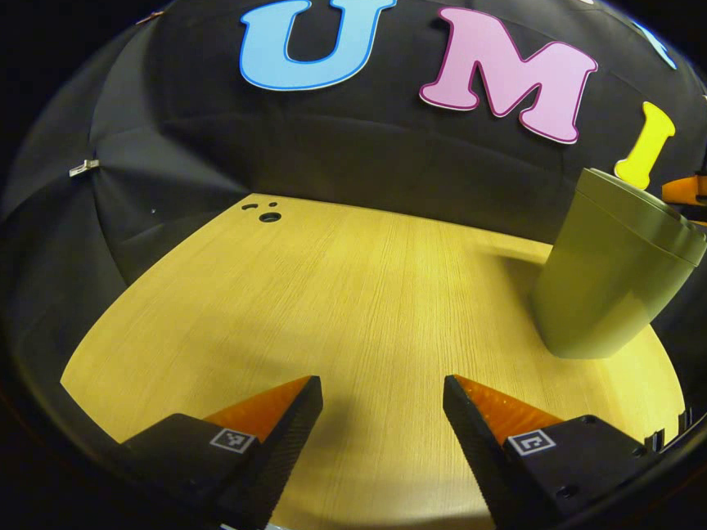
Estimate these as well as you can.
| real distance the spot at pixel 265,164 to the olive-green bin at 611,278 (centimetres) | 75.8 |
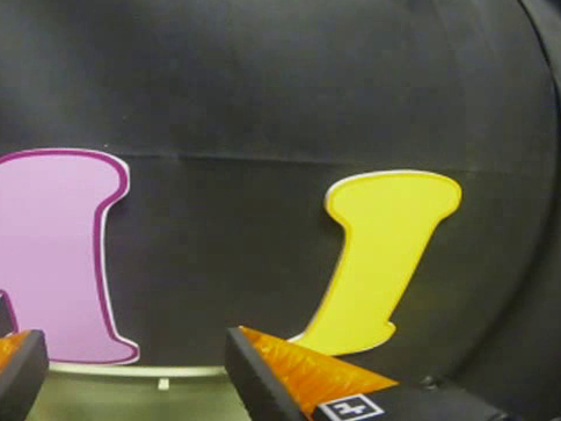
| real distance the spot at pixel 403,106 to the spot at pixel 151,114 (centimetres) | 25.2 |
